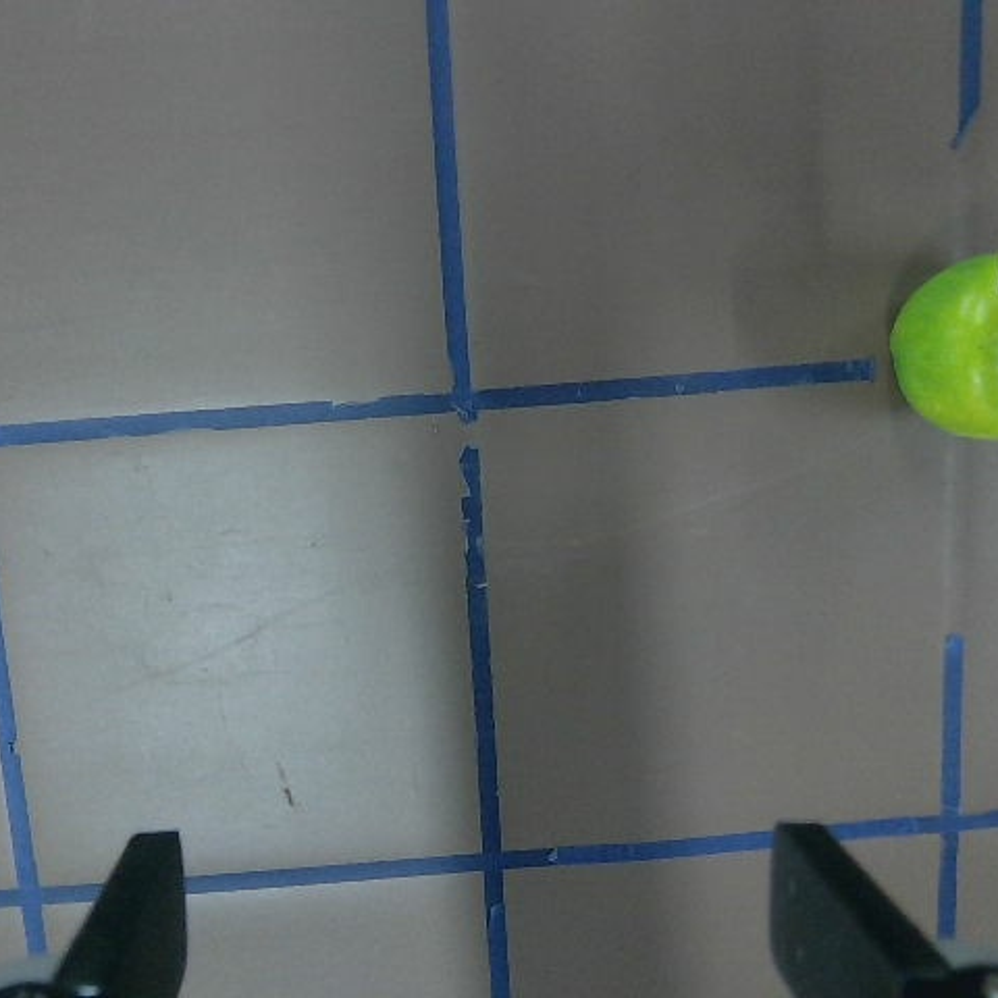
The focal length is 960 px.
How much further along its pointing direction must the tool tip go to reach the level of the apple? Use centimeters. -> 25.4
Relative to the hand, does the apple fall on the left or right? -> right
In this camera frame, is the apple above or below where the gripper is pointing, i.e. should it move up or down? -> up
